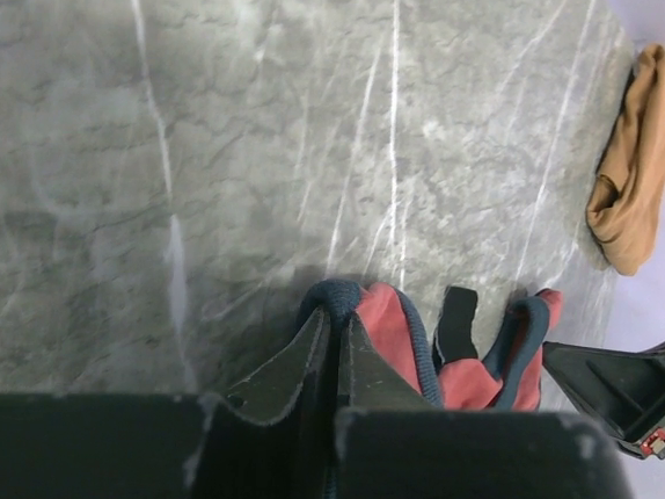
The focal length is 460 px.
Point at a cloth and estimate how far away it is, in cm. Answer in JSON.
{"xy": [622, 211], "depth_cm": 41.7}
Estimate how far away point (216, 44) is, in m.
0.120
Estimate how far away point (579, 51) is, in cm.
32.5
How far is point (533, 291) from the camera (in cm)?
35.7
